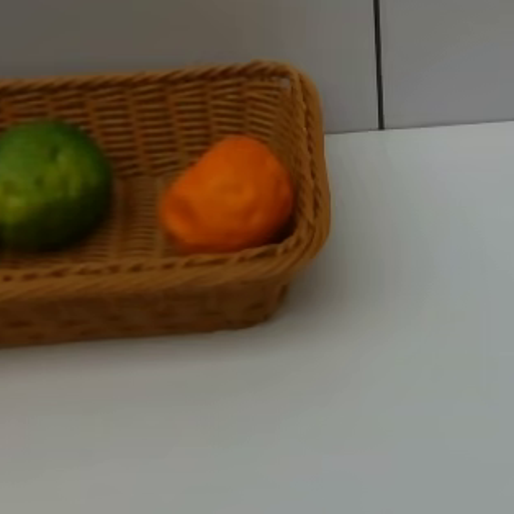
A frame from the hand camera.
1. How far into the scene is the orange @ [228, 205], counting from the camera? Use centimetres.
51.4 cm
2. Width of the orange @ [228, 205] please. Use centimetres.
7.0 cm
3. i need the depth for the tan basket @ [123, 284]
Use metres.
0.485 m
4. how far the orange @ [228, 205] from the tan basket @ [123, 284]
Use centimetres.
7.0 cm
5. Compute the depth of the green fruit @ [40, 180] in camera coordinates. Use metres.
0.552 m
